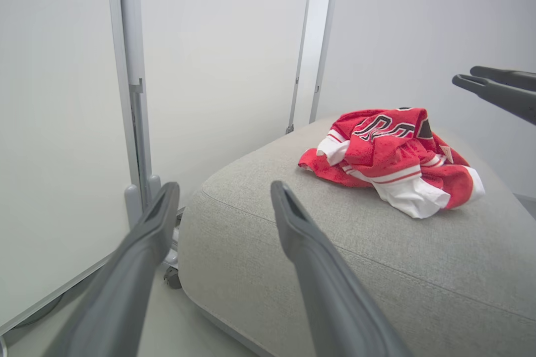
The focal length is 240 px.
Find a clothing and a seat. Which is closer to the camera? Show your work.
Clothing: pixel (391, 153), depth ≈ 31.9 cm
Seat: pixel (245, 265), depth ≈ 35.9 cm
Compare the depths: 31.9 < 35.9
Closer: clothing
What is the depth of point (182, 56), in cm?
67.1
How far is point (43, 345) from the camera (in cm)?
47.7
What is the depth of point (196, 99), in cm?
76.8
